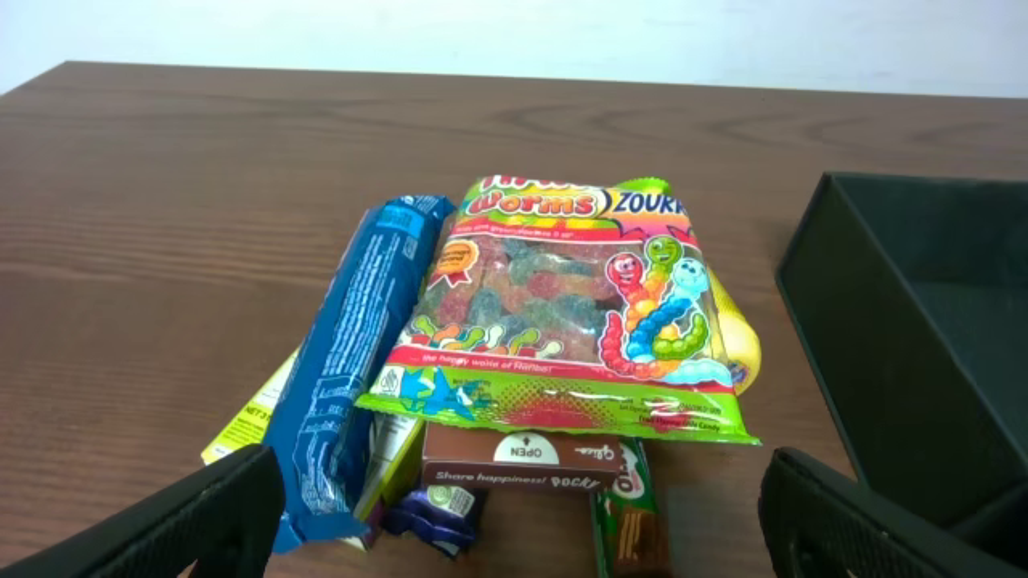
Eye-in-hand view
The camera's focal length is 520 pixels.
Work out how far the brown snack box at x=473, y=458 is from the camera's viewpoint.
around 19.1 cm
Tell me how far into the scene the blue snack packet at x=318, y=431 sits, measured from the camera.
around 18.3 cm
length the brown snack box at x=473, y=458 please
around 7.4 cm
